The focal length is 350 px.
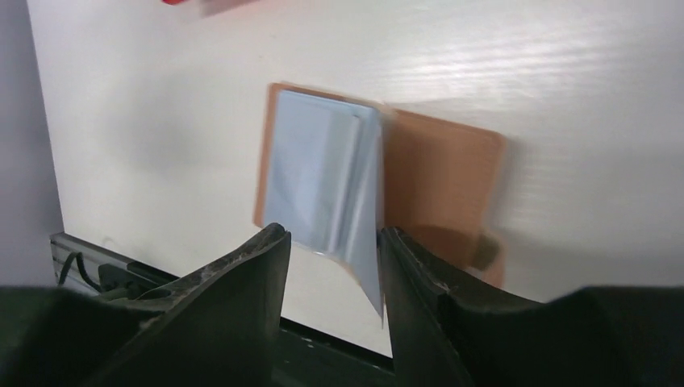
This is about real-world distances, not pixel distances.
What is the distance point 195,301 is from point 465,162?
0.145m

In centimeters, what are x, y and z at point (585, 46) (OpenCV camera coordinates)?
(10.0, -5.9, 14.0)

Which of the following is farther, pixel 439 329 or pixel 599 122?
pixel 599 122

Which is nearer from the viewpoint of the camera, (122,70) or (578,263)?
(578,263)

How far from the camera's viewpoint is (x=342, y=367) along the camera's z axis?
24.3cm

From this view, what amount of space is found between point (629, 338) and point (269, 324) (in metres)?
0.100

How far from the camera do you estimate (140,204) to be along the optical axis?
1.231 feet

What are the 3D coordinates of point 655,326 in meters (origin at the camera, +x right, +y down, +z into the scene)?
(0.029, 0.012, 0.031)

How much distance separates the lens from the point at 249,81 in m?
0.253

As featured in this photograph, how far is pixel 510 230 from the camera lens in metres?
0.167

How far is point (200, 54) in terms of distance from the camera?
280 mm

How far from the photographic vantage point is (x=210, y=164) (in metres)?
0.295

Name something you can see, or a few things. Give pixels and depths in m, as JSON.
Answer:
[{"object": "table", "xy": [565, 97], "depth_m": 0.147}, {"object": "card holder", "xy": [439, 177], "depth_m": 0.183}]

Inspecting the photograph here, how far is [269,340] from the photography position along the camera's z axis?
0.114m

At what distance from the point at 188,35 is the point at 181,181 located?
12.7 cm

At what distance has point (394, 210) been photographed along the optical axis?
20.1 cm

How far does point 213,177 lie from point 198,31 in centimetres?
11.8

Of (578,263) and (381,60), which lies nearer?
(578,263)
